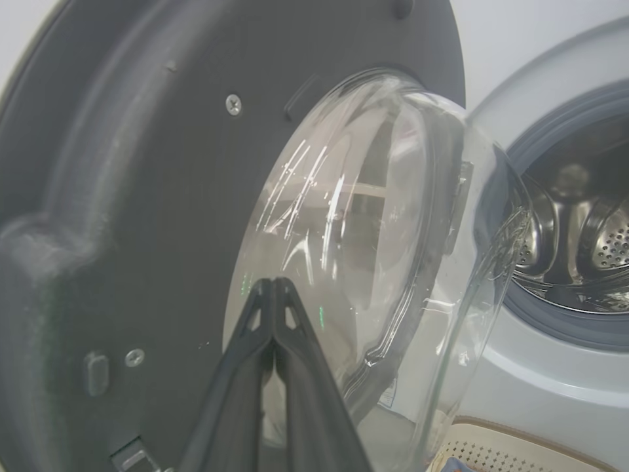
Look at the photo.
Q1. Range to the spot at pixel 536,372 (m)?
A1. 0.496 m, roughly.

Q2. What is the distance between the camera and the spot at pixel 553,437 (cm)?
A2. It's 50.4 cm away.

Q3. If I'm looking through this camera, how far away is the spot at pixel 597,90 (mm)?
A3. I'd estimate 352 mm.

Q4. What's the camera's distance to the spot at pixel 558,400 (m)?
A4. The camera is 0.482 m from the spot at pixel 558,400.

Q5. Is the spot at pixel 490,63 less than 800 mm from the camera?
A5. yep

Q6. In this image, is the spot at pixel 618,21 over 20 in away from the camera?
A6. nope

